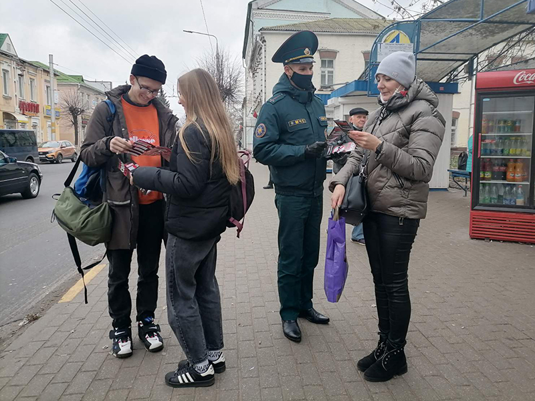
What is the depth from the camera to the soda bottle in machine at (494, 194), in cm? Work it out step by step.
Edge pixels: (493, 185), (493, 204)
Actual size parallel to the image plane ≈ 30.8 cm
Apparent size = 204 - 185 = 19 px
Focal length ≈ 420 px
Depth = focal length × actual size / apparent size = 420 × 30.8 / 19 = 680.8 cm
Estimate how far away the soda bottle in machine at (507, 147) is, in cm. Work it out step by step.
Edge pixels: (508, 137), (505, 155)
Actual size parallel to the image plane ≈ 29.4 cm
Apparent size = √((508 - 505)² + (155 - 137)²) = 18 px
Depth = focal length × actual size / apparent size = 420 × 29.4 / 18 = 686.0 cm
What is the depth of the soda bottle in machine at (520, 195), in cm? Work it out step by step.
Edge pixels: (520, 185), (519, 205)
Actual size parallel to the image plane ≈ 32.1 cm
Apparent size = √((520 - 519)² + (205 - 185)²) = 20 px
Depth = focal length × actual size / apparent size = 420 × 32.1 / 20 = 674.1 cm
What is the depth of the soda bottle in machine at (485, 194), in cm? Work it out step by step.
Edge pixels: (484, 185), (484, 203)
Actual size parallel to the image plane ≈ 29.5 cm
Apparent size = 203 - 185 = 18 px
Depth = focal length × actual size / apparent size = 420 × 29.5 / 18 = 688.3 cm
